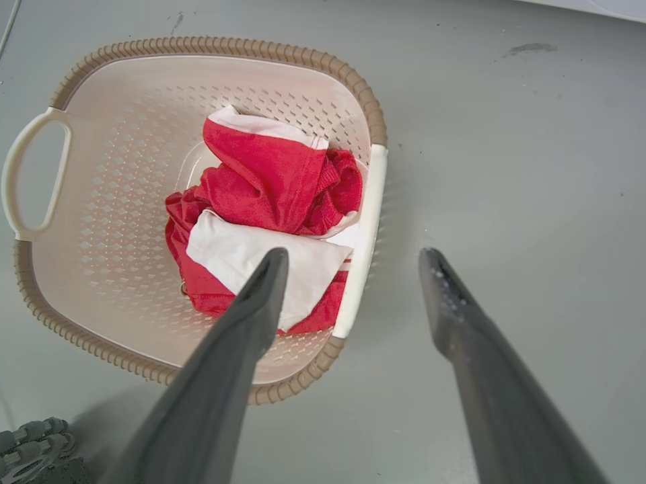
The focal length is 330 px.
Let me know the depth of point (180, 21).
Maybe 0.46 meters.

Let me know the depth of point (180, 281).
Maybe 0.40 meters.

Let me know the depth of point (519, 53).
Maybe 0.32 meters.

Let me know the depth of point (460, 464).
Maybe 0.31 meters.

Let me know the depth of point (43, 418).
Maybe 0.47 meters.

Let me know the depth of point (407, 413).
Maybe 0.33 meters.

